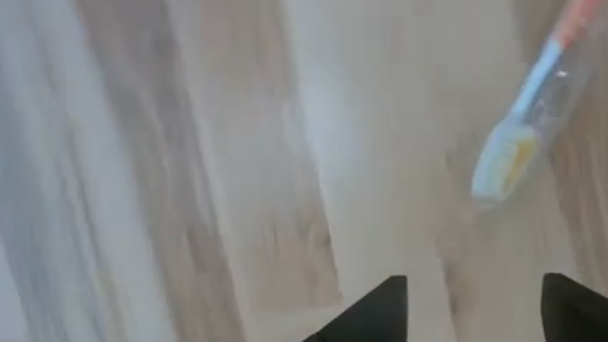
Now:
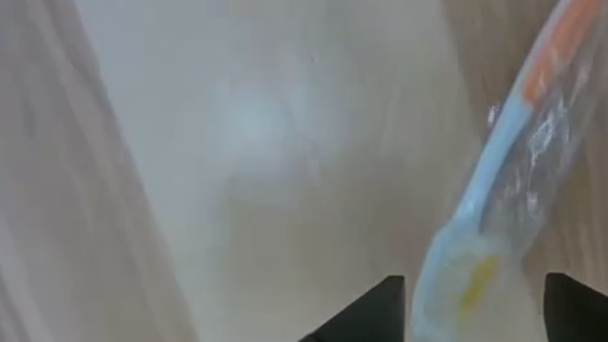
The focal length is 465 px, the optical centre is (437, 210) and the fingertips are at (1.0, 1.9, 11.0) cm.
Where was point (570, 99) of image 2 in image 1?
[587, 46]
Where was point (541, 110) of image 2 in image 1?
[568, 51]
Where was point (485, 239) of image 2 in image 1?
[527, 127]
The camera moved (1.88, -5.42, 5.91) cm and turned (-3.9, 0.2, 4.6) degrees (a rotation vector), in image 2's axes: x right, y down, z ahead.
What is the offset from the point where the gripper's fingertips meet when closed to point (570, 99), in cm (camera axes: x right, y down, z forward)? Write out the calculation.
Match in image 1: (587, 46)
Lens distortion: small
Without the rotation = (587, 46) rotated by (3.9, -0.2, -4.6) degrees = (574, -2)
Disparity in y = -2 - 99 = -101 px
Pixels from centre = -2 - 210 = -212 px
Depth = (focal length * move down - pixels from centre * move ahead) / disparity = (465 * (-5.42) - (-212) * 5.91) / (-101) = (-2520.3 - (-1252.92)) / (-101) = -1267.38 / (-101) = 12.5 cm
Right of the camera = (x - centre x) * depth / focal length = (570 - 437) * 12.5 / 465 = 3.6 cm
Down from the camera = (y - centre y) * depth / focal length = (99 - 210) * 12.5 / 465 = -3.0 cm
Offset = (right, down, depth) - fingertips = (3.6, -3.0, 12.5) - (1.0, 1.9, 11.0) = (2.6, -4.9, 1.5) cm
Between the fingers? no
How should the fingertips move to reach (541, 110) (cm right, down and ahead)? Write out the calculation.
Match in image 1: (568, 51)
Lens distortion: small
Without the rotation = (568, 51) rotated by (3.9, -0.2, -4.6) degrees = (555, 5)
Disparity in y = 5 - 110 = -105 px
Pixels from centre = 5 - 210 = -205 px
Depth = (focal length * move down - pixels from centre * move ahead) / disparity = (465 * (-5.42) - (-205) * 5.91) / (-105) = (-2520.3 - (-1211.55)) / (-105) = -1308.75 / (-105) = 12.5 cm
Right of the camera = (x - centre x) * depth / focal length = (541 - 437) * 12.5 / 465 = 2.8 cm
Down from the camera = (y - centre y) * depth / focal length = (110 - 210) * 12.5 / 465 = -2.7 cm
Offset = (right, down, depth) - fingertips = (2.8, -2.7, 12.5) - (1.0, 1.9, 11.0) = (1.8, -4.6, 1.5) cm
Between the fingers? no
